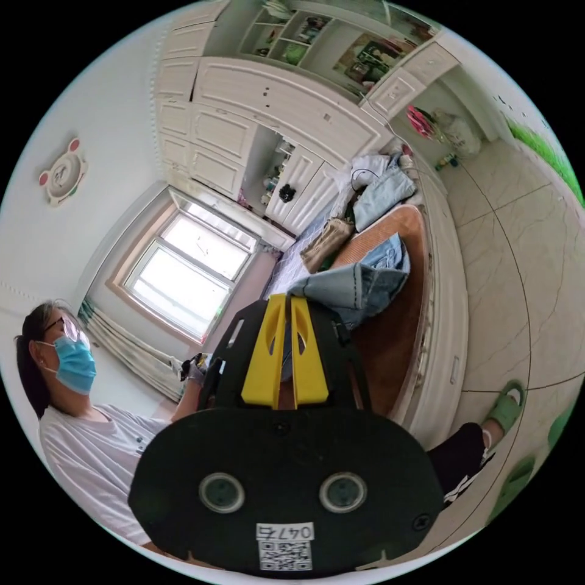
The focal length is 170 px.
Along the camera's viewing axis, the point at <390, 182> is 27 in out.
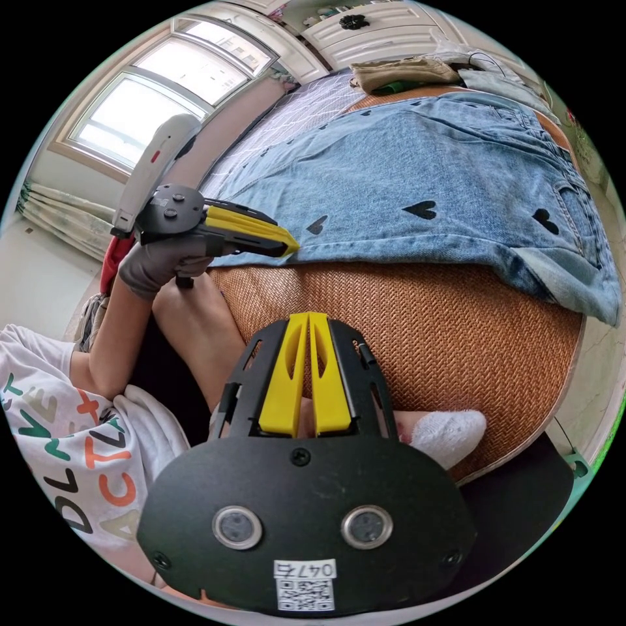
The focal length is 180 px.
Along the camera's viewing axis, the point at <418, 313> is 6 in out.
